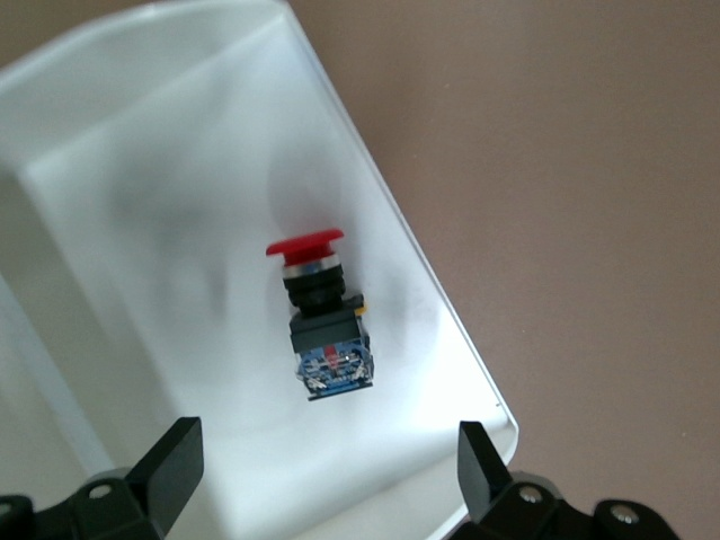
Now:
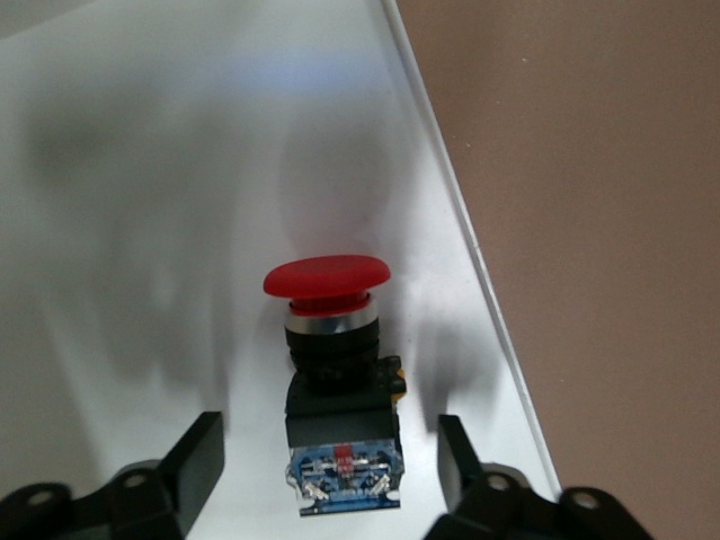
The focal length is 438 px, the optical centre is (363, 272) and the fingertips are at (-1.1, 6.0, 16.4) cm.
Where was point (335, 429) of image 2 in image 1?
[322, 337]
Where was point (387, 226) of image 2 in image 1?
[342, 212]
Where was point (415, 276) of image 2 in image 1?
[365, 244]
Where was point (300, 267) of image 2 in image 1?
[287, 239]
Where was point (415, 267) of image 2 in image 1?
[365, 238]
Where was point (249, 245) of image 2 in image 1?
[253, 235]
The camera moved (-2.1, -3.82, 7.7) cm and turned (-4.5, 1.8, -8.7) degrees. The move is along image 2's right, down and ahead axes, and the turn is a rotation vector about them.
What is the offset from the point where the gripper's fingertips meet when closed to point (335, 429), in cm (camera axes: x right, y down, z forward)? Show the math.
In image 1: (322, 337)
Lens distortion: small
Corrected for the turn = (322, 337) rotated by (4.5, -1.8, 8.7) degrees = (302, 295)
Disparity in y = 295 − 429 = -134 px
Pixels from centre = 295 − 272 = 23 px
Depth = (focal length × move down − pixels from centre × move ahead) / disparity = (438 × (-3.82) − 23 × 7.7) / (-134) = (-1673.16 − 177.1) / (-134) = -1850.26 / (-134) = 13.8 cm
Right of the camera = (x − centre x) × depth / focal length = (335 − 363) × 13.8 / 438 = -0.9 cm
Down from the camera = (y − centre y) × depth / focal length = (429 − 272) × 13.8 / 438 = 4.9 cm
From the fingertips = (right, down, depth) − fingertips = (-0.9, 4.9, 13.8) − (-1.1, 6.0, 16.4) = (0.2, -1.1, -2.6) cm
Between the fingers? maybe
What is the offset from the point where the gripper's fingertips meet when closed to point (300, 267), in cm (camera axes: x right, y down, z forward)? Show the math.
In image 1: (287, 239)
Lens distortion: small
Corrected for the turn = (287, 239) rotated by (4.5, -1.8, 8.7) degrees = (281, 192)
Disparity in y = 192 − 267 = -75 px
Pixels from centre = 192 − 272 = -80 px
Depth = (focal length × move down − pixels from centre × move ahead) / disparity = (438 × (-3.82) − (-80) × 7.7) / (-75) = (-1673.16 − (-616)) / (-75) = -1057.16 / (-75) = 14.1 cm
Right of the camera = (x − centre x) × depth / focal length = (300 − 363) × 14.1 / 438 = -2.0 cm
Down from the camera = (y − centre y) × depth / focal length = (267 − 272) × 14.1 / 438 = -0.2 cm
From the fingertips = (right, down, depth) − fingertips = (-2.0, -0.2, 14.1) − (-1.1, 6.0, 16.4) = (-0.9, -6.2, -2.3) cm
Between the fingers? no
